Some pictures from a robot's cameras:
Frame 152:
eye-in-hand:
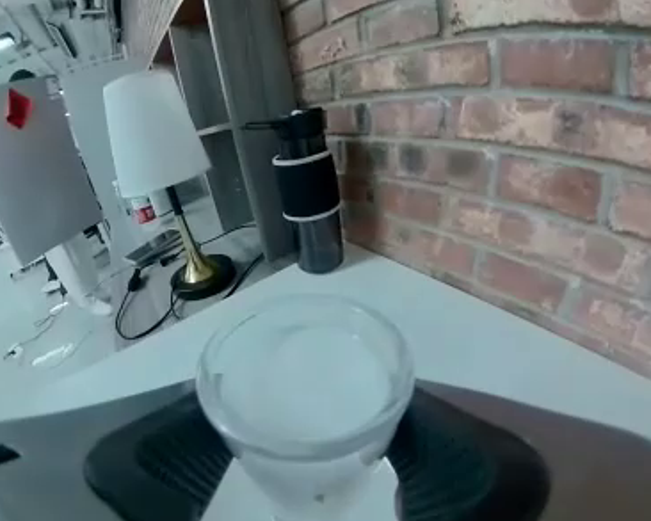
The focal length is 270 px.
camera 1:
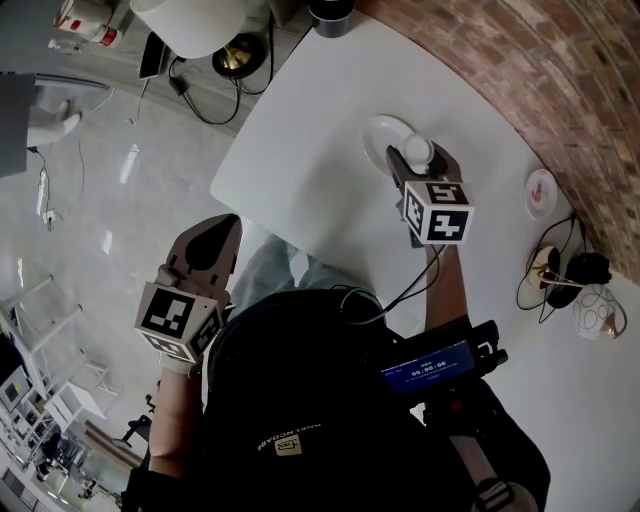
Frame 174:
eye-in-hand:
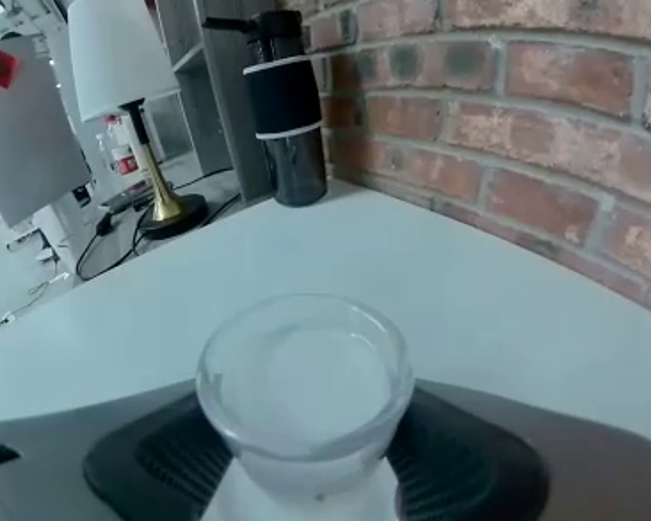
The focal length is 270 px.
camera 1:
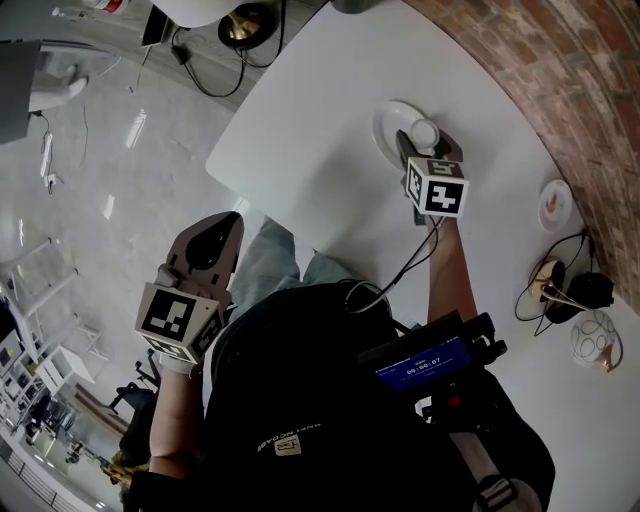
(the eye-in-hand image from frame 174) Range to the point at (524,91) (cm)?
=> approx. 18.1 cm
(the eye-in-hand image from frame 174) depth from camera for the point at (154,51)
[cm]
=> approx. 26.7 cm
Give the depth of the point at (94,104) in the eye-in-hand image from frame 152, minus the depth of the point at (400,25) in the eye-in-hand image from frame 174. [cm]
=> 75.5 cm
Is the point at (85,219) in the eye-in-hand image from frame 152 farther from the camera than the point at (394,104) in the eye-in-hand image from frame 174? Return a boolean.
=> true
